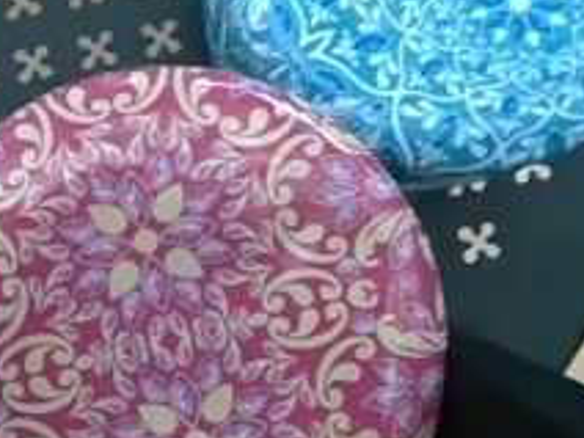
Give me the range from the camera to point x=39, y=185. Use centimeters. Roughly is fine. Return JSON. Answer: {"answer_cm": 9}
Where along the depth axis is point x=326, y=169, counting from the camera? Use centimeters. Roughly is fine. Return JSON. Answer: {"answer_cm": 10}
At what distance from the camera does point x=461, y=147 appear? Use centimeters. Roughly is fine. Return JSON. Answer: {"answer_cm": 12}
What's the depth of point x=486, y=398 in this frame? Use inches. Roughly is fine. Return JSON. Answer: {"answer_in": 4}
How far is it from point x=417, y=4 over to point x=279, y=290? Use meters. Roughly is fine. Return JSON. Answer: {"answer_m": 0.05}
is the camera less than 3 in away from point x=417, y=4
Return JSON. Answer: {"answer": false}
